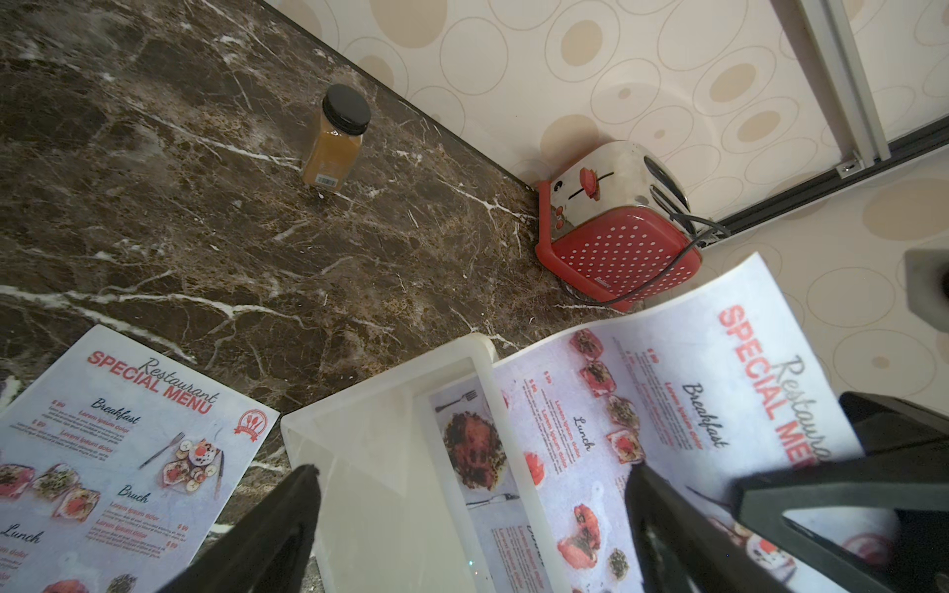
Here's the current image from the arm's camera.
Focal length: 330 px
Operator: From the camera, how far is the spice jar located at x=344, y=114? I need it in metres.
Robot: 0.305 metres.
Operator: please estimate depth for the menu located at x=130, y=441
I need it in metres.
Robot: 0.231 metres.
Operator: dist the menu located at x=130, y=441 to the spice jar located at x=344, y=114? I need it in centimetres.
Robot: 28.9 centimetres.
